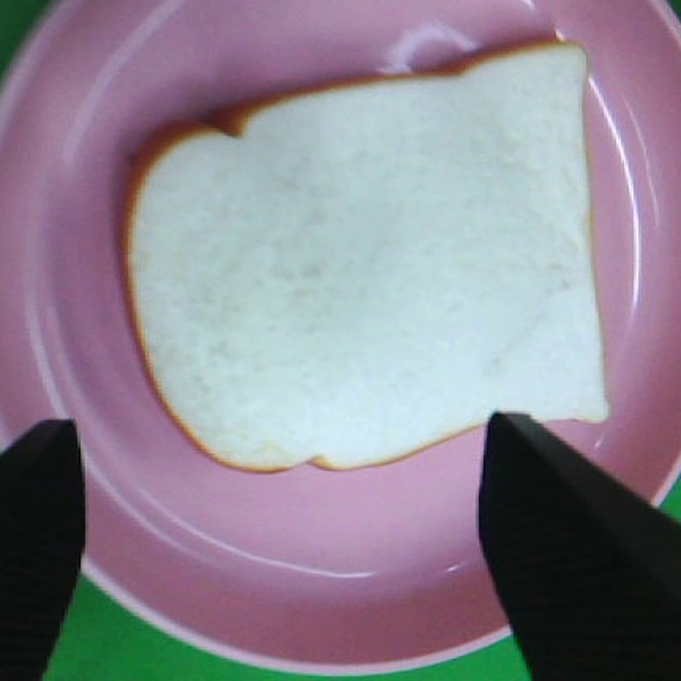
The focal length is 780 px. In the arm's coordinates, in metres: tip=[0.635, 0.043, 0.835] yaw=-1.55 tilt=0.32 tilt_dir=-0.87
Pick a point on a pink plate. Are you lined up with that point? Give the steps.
Pink plate: pixel (305, 569)
Going straight down, the gripper lands at: (196, 341)
Offset right in the image ≈ 0.034 m
Offset up in the image ≈ -0.073 m
Image right, in the arm's axes = (cos(yaw), sin(yaw)) = (cos(-1.55), sin(-1.55)) = (0.021, -1.000)
Image up, in the arm's axes = (-sin(yaw), cos(yaw)) = (1.000, 0.021)
Move = offset right × image right + offset up × image up = 0.034 × (0.021, -1.000) + (-0.073) × (1.000, 0.021) = (-0.072, -0.036) m
New position = tip + move = (0.635, 0.043) + (-0.072, -0.036) = (0.563, 0.007) m
Distance to move = √((-0.072)² + (-0.036)²) = 0.080 m
Lined up (within 0.02 m)? 0.080 ≥ 0.02, so no
